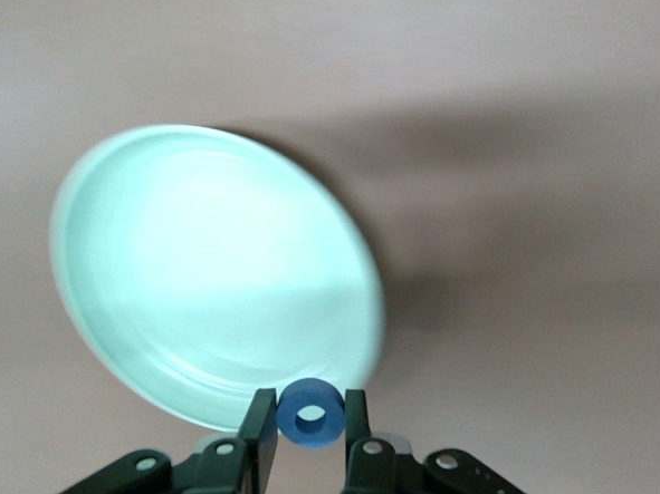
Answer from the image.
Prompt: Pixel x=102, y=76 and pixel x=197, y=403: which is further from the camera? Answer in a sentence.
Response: The farther one is pixel x=197, y=403.

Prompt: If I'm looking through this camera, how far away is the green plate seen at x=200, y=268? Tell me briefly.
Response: Estimated at 26.4 centimetres.

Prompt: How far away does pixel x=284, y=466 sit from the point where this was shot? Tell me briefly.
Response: Approximately 32.1 centimetres.

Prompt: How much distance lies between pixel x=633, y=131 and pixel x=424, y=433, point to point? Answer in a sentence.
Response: I'd say 21.0 centimetres.

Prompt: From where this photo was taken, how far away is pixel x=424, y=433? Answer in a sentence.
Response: It's 28.0 centimetres away.

